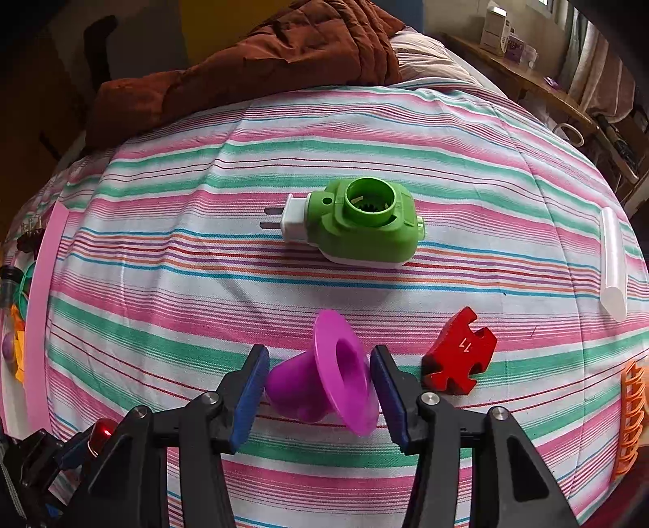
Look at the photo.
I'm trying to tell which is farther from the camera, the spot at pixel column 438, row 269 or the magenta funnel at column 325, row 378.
spot at pixel column 438, row 269
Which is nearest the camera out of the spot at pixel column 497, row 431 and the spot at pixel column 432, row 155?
spot at pixel column 497, row 431
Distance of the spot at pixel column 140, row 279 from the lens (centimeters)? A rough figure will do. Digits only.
15
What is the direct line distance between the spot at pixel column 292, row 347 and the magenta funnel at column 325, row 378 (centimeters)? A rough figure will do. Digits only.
5
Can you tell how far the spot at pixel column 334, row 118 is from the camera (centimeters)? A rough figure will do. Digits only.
21
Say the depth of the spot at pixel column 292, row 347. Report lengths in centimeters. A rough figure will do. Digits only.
13
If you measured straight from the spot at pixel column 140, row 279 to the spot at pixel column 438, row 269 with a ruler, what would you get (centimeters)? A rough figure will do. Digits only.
21
